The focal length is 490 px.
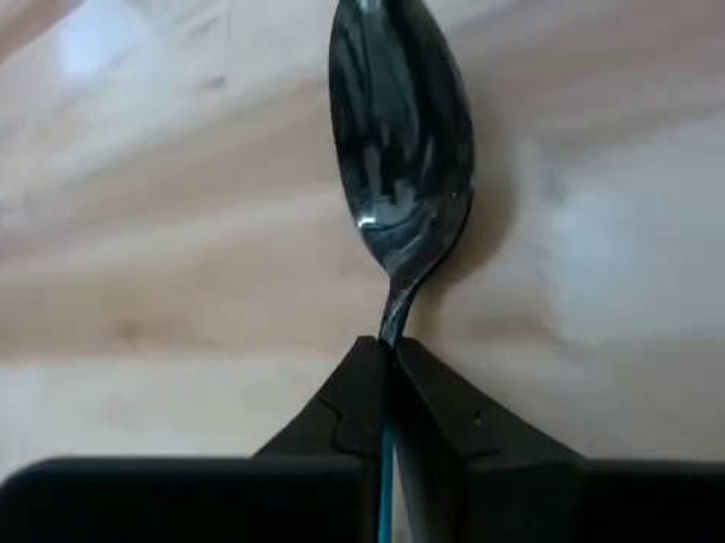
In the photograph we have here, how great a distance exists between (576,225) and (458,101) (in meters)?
0.035

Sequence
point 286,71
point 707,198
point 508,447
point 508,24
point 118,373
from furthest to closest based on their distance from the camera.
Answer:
point 118,373 > point 286,71 > point 508,24 > point 707,198 > point 508,447

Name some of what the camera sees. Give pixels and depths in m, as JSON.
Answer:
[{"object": "spoon", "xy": [397, 144], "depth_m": 0.106}]

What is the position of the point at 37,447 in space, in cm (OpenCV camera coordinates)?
(-12.8, 6.9, 18.6)

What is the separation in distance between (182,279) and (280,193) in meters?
0.046

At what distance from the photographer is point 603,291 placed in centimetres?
9.3

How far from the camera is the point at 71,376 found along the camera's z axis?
18.0 cm

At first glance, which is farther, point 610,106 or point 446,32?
point 446,32

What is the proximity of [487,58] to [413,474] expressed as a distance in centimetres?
9.0

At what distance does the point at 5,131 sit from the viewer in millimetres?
244

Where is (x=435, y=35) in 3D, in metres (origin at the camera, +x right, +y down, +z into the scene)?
(0.015, -0.050, 0.104)

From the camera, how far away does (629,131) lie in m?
0.095

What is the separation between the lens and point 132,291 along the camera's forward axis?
16.8 cm

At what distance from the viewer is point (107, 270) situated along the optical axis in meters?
0.178

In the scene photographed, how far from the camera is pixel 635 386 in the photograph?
0.088 metres

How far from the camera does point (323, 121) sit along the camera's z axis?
13.5 centimetres

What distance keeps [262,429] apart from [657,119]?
0.374 feet
